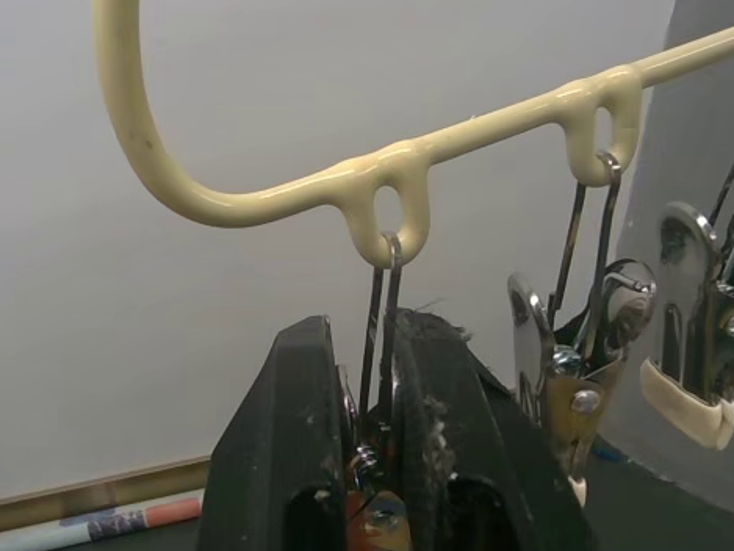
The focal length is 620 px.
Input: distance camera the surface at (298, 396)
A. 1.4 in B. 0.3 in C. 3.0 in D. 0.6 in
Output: C
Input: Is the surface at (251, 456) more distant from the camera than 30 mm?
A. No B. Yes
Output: B
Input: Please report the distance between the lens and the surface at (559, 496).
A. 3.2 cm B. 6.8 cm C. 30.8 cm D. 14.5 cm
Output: B
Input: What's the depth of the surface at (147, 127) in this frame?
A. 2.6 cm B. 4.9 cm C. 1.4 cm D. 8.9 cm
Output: D
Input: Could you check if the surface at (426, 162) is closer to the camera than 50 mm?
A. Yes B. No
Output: B
